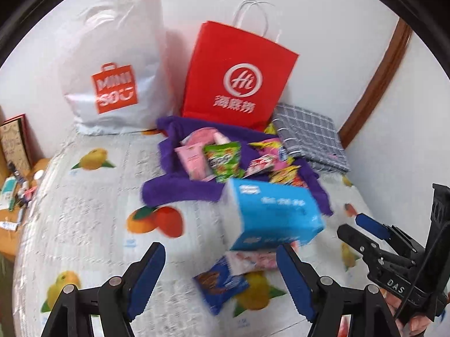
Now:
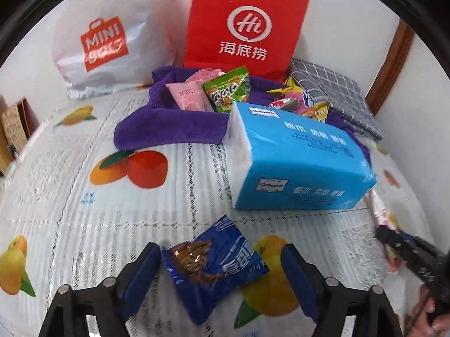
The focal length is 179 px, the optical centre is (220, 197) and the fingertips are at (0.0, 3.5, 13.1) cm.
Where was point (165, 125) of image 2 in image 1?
[179, 190]
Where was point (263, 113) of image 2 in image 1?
[248, 190]
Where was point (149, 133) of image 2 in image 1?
[168, 195]
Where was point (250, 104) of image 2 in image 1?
[240, 181]
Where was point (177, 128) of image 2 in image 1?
[188, 192]
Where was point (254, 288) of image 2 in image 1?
[243, 295]
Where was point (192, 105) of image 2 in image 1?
[196, 170]
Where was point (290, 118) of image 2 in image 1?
[266, 191]
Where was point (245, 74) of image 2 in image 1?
[237, 148]
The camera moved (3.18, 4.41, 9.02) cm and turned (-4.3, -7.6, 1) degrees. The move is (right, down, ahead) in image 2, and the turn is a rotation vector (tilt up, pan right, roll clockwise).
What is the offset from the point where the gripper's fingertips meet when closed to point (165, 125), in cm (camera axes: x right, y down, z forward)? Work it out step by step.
Same point in image 1: (179, 190)
Lens distortion: too large to triangulate
Estimated depth: about 16.5 cm
Right of the camera: about -5.6 cm
Down from the camera: about -7.4 cm
From the fingertips = (right, down, depth) - fingertips = (-5.6, -7.4, 16.5) - (0.0, 3.5, 13.1) = (-5.6, -10.9, 3.4) cm
Between the fingers? no
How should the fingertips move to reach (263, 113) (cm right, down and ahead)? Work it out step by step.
Same point in image 1: (248, 190)
Lens distortion: too large to triangulate
Estimated depth: about 13.9 cm
Right of the camera: about 3.7 cm
Down from the camera: about -7.3 cm
From the fingertips = (right, down, depth) - fingertips = (3.7, -7.3, 13.9) - (0.0, 3.5, 13.1) = (3.7, -10.8, 0.8) cm
Between the fingers? no
